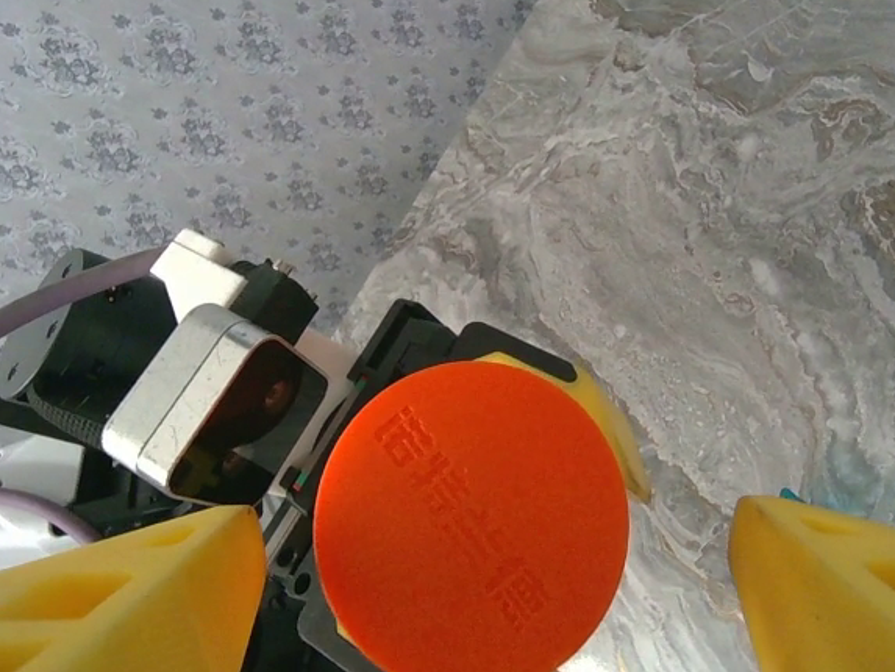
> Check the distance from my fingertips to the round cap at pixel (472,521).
0.6 cm
